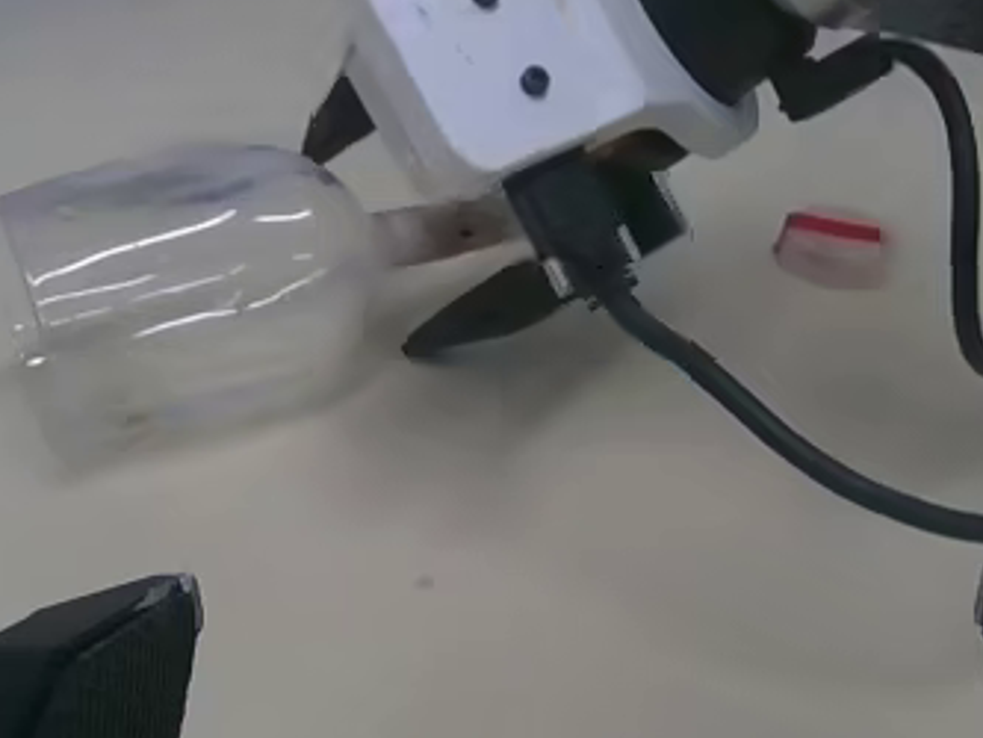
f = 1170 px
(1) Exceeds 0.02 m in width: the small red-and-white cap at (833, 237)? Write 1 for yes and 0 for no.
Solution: 1
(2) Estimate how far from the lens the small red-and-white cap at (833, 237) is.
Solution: About 40.0 cm
